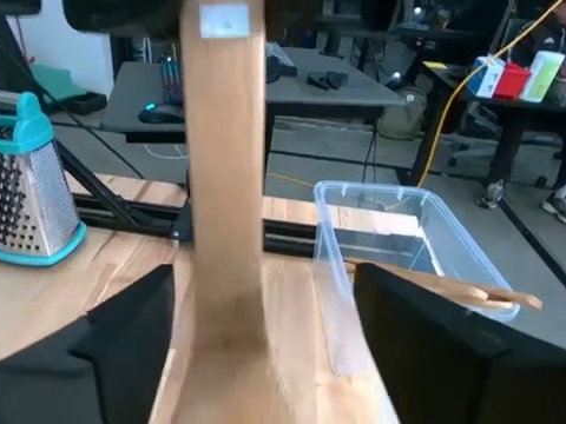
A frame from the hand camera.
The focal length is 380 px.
the wooden utensil at x=231, y=393 separation from fingertips	3.8 centimeters.
